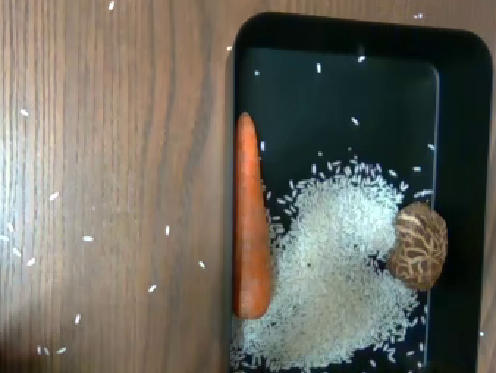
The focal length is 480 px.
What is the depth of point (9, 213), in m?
0.302
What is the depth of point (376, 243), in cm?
35.3
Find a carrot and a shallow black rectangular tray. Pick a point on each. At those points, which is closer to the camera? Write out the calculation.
Carrot: pixel (253, 256), depth ≈ 30.9 cm
Shallow black rectangular tray: pixel (413, 90), depth ≈ 35.1 cm
Depths: 30.9 < 35.1
Answer: carrot
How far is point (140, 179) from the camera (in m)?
0.317
